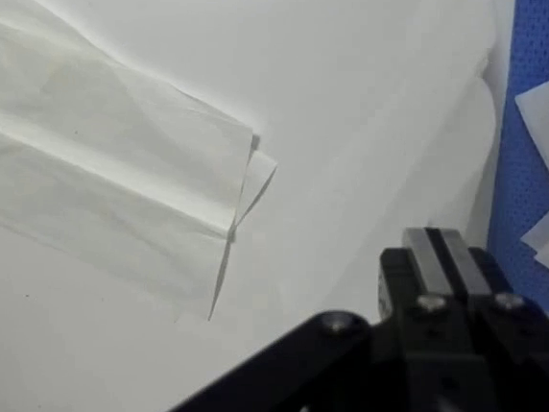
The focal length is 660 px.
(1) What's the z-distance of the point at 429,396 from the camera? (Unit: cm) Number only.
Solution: 9
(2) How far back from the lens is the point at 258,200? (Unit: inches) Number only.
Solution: 14
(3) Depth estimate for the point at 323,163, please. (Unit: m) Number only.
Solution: 0.34
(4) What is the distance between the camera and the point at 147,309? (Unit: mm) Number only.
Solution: 445
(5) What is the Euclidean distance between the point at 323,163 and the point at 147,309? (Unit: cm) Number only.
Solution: 18
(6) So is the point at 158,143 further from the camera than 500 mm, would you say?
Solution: no
